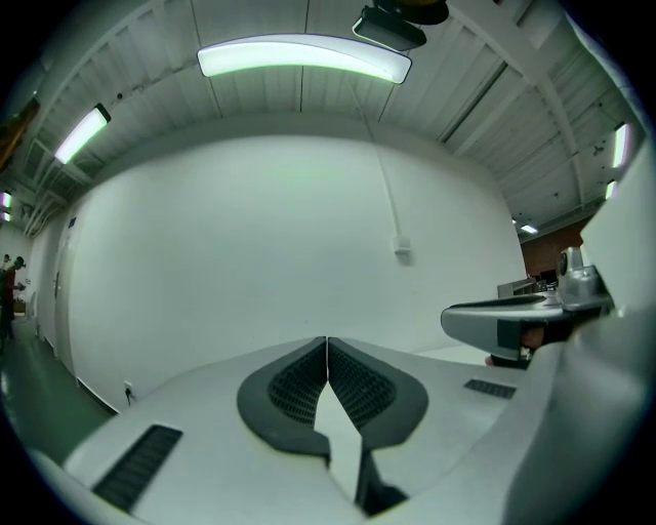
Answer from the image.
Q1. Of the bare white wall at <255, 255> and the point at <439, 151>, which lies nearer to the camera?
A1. bare white wall at <255, 255>

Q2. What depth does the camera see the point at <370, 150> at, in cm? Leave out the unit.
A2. 98.9

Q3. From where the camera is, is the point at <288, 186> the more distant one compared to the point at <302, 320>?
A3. Yes.

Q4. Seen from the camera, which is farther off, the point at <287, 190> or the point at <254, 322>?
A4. point at <287, 190>

